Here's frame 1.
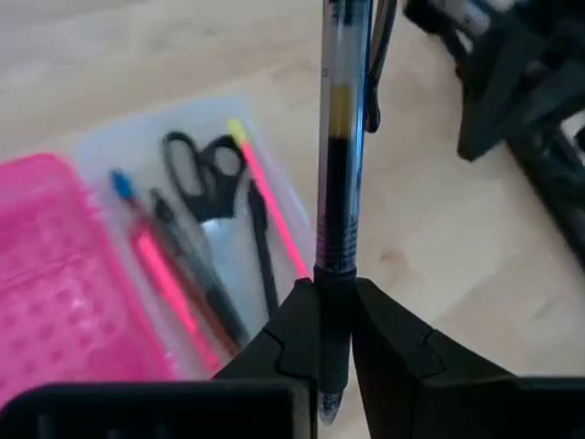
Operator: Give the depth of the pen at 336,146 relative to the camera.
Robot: Approx. 9.2 centimetres
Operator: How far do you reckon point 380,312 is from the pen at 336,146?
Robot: Approx. 3.9 centimetres
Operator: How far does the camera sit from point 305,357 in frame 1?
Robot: Approx. 6.5 centimetres
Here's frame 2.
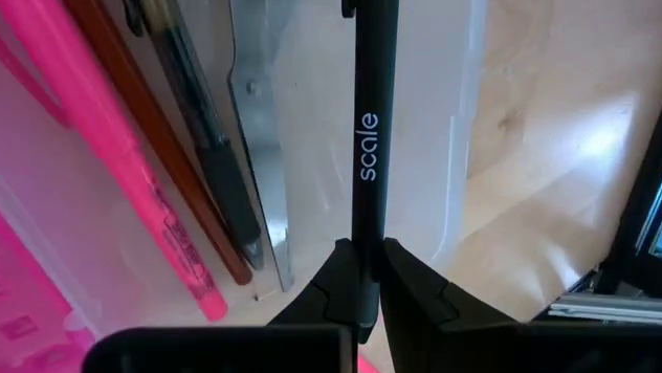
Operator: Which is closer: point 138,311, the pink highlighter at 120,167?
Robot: The pink highlighter at 120,167
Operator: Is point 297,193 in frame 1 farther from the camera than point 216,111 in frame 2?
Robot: Yes
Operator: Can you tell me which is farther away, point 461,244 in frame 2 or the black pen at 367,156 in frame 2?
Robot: Point 461,244 in frame 2
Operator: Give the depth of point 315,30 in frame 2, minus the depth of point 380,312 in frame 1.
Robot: 3.4 centimetres
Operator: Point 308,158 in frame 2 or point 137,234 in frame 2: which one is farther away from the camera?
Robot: Point 308,158 in frame 2
